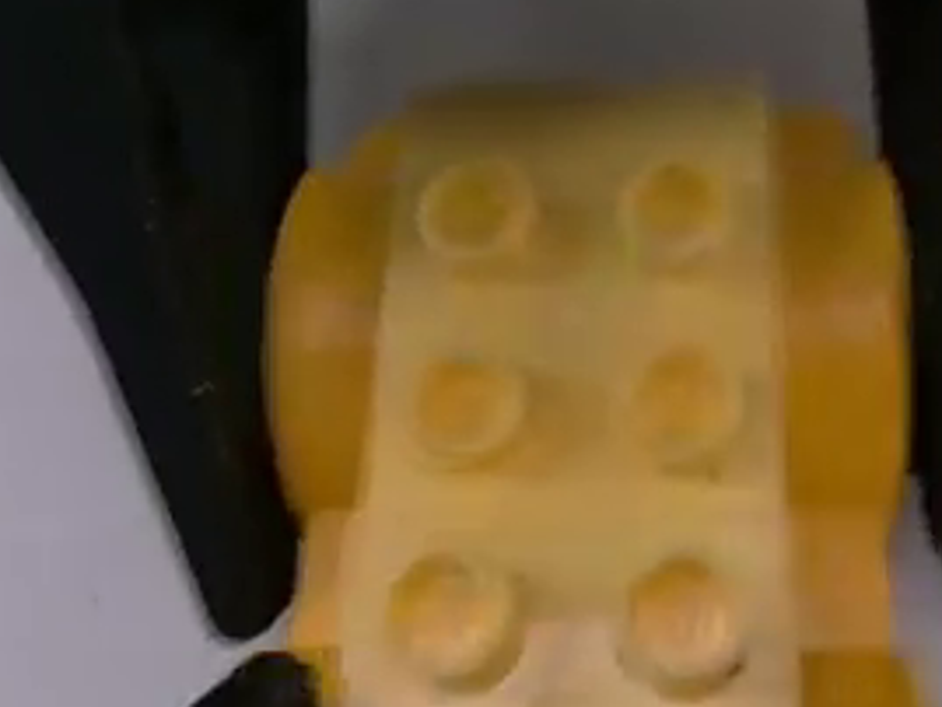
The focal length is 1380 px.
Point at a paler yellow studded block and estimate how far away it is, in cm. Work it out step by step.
Pixel: (593, 334)
Opposite edges: (302, 587), (882, 559)
Size in the image = √((882 - 302)² + (587 - 559)²) = 581 px
True size ≈ 4.4 cm
Distance from the camera = focal length · true size / size in the image = 1380 · 4.4 / 581 = 10.5 cm
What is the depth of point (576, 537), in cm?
9.8
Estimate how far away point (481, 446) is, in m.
0.10
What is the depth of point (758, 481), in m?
0.10
